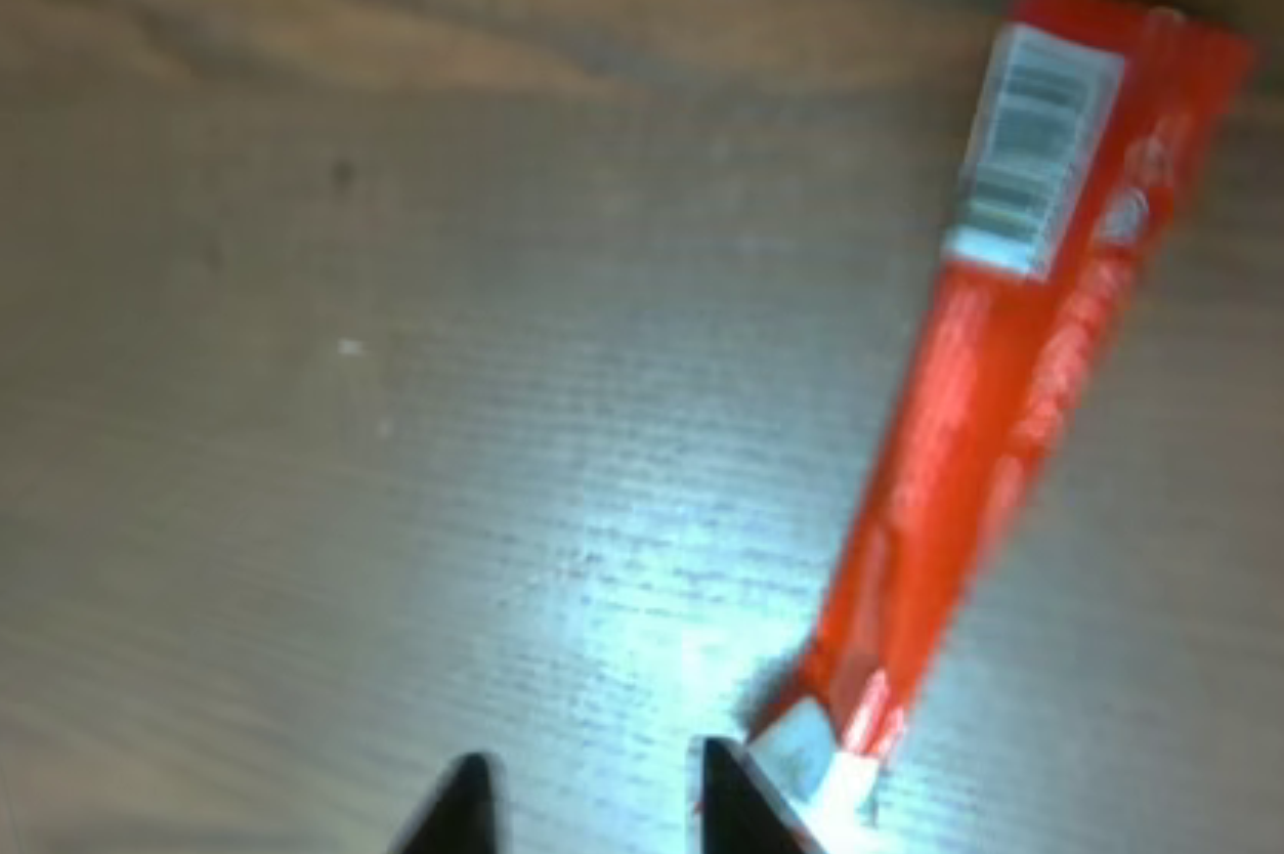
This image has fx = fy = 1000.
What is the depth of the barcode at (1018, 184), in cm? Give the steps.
Real span ~ 3.4 cm
Edge pixels: (991, 266), (1066, 42)
Apparent span = sqrt((1066 - 991)**2 + (266 - 42)**2) = 236 px
Depth = focal length * real span / apparent span = 1000 * 3.4 / 236 = 14.4 cm
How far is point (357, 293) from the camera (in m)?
0.204
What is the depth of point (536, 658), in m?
0.213
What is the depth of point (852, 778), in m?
0.194
